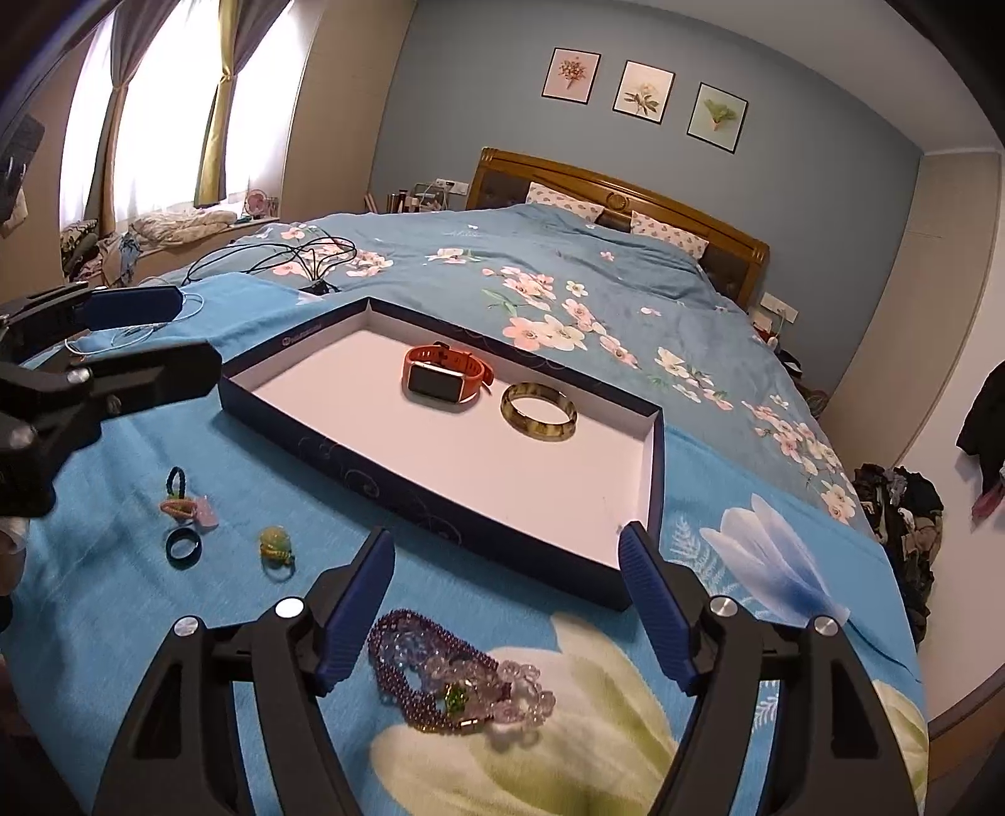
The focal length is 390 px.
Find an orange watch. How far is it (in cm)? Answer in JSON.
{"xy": [441, 372], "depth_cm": 27.9}
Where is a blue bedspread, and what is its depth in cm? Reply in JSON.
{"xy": [619, 307], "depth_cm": 95.3}
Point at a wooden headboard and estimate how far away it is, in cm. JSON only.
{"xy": [734, 259], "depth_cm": 168.9}
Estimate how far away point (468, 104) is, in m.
1.833
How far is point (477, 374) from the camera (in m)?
0.318
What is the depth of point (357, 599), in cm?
8.4
